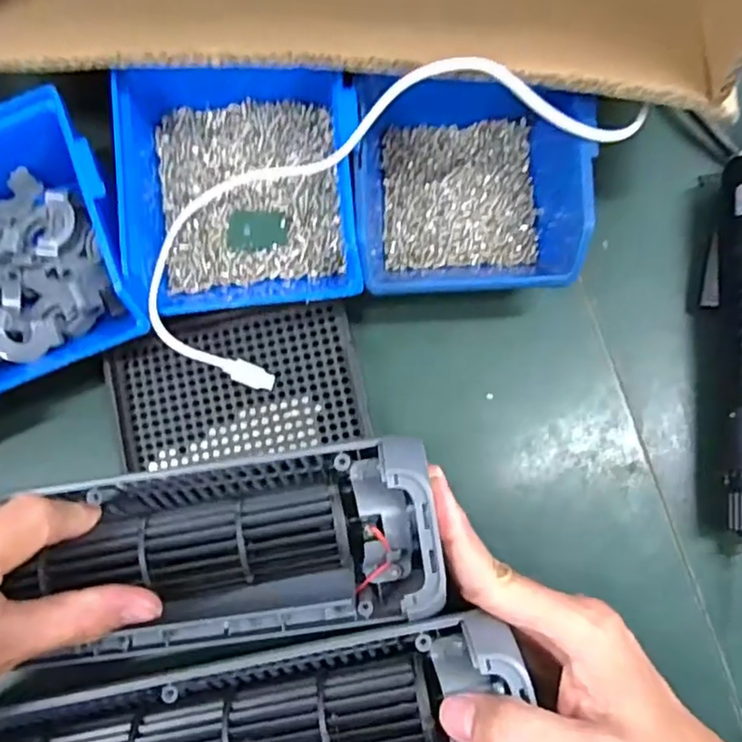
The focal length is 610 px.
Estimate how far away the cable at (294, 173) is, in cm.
30.4
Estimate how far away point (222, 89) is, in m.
0.30
